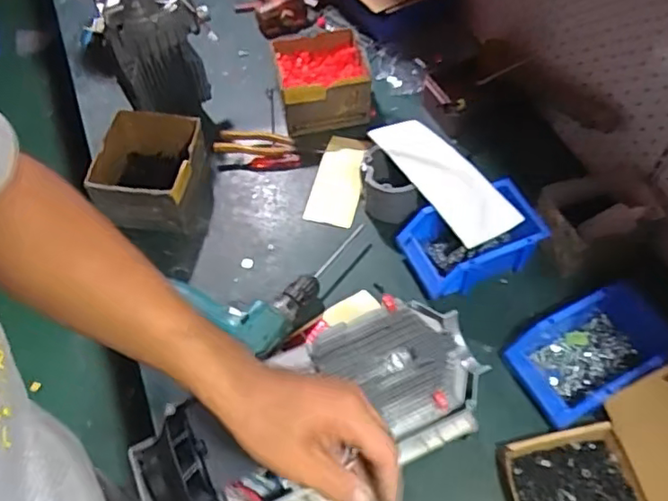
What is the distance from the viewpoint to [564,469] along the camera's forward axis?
2.320 feet

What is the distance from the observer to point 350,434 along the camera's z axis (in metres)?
0.416

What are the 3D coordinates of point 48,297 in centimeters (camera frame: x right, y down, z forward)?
(-20.6, 3.4, 44.3)

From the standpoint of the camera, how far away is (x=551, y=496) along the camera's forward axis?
69.2 centimetres

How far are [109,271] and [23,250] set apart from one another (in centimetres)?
6.0

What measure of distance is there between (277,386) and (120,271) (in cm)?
13.9

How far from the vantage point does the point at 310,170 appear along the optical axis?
0.993 metres

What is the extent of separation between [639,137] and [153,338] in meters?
0.707

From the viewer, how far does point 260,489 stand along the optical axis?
0.617 metres

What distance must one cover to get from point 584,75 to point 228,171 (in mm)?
580

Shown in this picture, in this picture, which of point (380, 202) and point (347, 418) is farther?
point (380, 202)

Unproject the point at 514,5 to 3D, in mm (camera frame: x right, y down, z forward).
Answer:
(292, -395, 971)

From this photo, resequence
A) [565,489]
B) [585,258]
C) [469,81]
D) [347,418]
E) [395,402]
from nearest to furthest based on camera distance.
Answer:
1. [347,418]
2. [395,402]
3. [565,489]
4. [585,258]
5. [469,81]

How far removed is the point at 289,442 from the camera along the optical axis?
16.50 inches

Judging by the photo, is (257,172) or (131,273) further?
(257,172)

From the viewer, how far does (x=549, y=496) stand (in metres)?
0.690

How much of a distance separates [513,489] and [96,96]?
37.99 inches

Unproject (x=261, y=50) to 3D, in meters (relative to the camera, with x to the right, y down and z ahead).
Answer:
(-0.137, -0.380, 1.154)

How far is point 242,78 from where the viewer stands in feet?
3.618

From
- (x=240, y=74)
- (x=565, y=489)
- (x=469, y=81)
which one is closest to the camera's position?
(x=565, y=489)

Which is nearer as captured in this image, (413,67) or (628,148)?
(628,148)

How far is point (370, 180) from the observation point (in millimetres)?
891

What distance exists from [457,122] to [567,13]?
22.8 centimetres
